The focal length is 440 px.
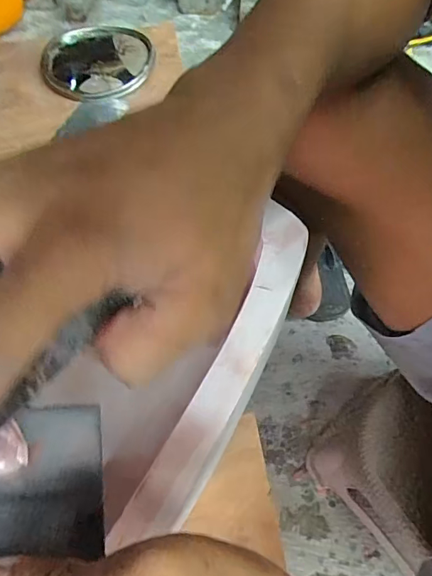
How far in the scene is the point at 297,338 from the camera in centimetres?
71.3

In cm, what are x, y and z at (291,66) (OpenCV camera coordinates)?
(3.1, -9.2, 18.3)

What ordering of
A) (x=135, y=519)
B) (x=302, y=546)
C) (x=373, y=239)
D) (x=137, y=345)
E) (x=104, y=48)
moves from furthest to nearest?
1. (x=104, y=48)
2. (x=302, y=546)
3. (x=373, y=239)
4. (x=135, y=519)
5. (x=137, y=345)

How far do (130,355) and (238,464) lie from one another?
0.27 m

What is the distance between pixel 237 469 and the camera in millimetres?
375

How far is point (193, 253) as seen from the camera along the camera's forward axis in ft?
0.47

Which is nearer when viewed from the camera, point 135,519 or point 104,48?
point 135,519

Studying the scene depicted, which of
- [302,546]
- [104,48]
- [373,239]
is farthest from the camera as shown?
[104,48]

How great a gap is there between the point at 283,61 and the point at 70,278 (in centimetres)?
12.9

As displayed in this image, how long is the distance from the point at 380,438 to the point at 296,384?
0.22 meters

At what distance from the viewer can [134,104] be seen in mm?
602

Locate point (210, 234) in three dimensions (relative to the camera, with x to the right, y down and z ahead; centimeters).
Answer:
(-0.2, -1.8, 14.7)

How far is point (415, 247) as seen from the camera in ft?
1.16

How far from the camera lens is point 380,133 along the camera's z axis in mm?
309

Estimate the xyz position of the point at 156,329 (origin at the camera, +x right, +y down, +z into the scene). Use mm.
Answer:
(-19, 13, 144)

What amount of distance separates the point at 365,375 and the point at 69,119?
0.56 m

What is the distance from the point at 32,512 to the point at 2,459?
0.02 m

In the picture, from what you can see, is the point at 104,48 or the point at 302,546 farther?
the point at 104,48

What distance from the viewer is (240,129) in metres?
0.17

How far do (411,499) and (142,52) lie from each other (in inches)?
25.28

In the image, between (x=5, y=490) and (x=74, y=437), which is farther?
(x=74, y=437)

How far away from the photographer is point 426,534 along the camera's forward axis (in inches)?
16.56

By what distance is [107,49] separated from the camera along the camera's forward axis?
0.63 meters
